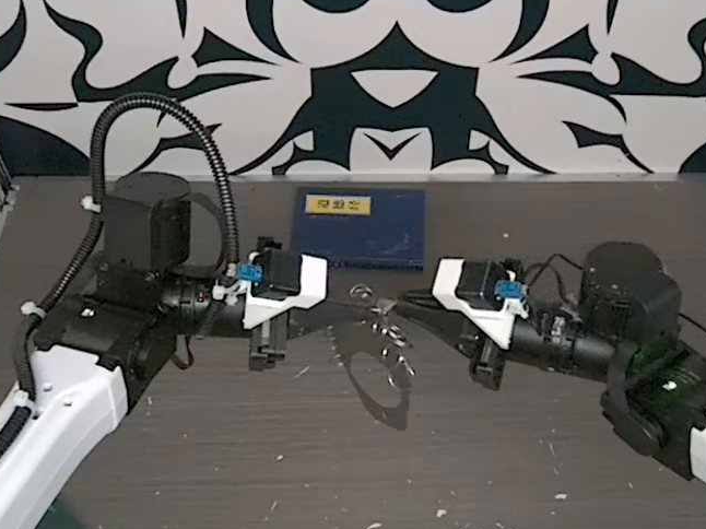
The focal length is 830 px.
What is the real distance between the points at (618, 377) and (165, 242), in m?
0.353
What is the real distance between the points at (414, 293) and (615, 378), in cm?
18.2
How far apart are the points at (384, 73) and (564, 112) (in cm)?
27.1
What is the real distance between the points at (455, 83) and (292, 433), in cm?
52.6
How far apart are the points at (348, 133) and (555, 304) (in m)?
0.617
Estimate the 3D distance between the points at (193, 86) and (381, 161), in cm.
29.9
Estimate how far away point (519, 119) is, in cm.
119.6
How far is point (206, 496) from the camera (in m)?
0.947
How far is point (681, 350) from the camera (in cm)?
64.5
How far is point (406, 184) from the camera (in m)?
1.222
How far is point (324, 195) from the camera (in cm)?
119.7
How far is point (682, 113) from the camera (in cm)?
120.0
